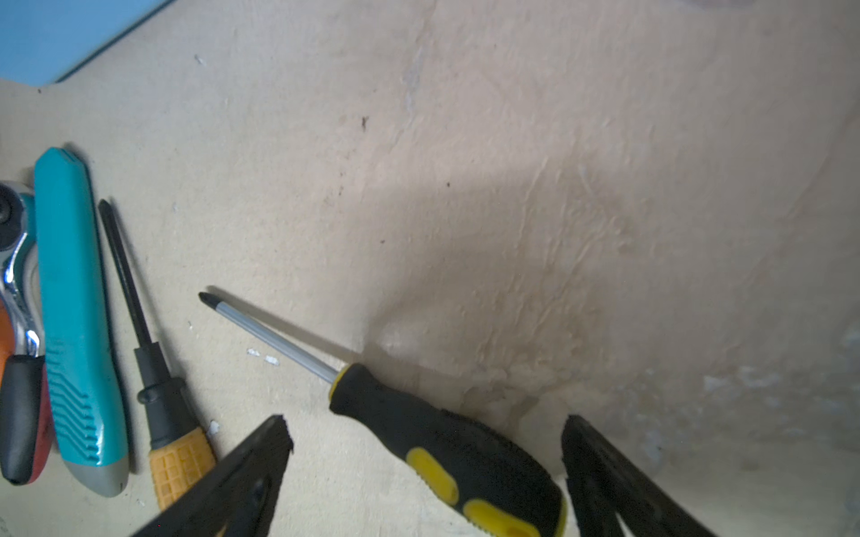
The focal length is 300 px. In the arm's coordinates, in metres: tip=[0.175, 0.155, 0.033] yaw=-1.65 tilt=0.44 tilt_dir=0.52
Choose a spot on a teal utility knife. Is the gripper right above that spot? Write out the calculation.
Teal utility knife: pixel (75, 303)
Spot straight below the gripper: (422, 437)
Error right in the image ≈ -0.168 m
Error up in the image ≈ 0.030 m
Image right, in the arm's axes = (cos(yaw), sin(yaw)) = (cos(-1.65), sin(-1.65)) = (-0.079, -0.997)
Image up, in the arm's axes = (-sin(yaw), cos(yaw)) = (0.997, -0.079)
Move = error right · image right + error up · image up = -0.168 · (-0.079, -0.997) + 0.030 · (0.997, -0.079) = (0.043, 0.165) m
Target = tip + move = (0.175, 0.155) + (0.043, 0.165) = (0.218, 0.320) m
Length of the move = √(0.043² + 0.165²) = 0.171 m
Lined up (within 0.02 m)? 0.171 ≥ 0.02, so no
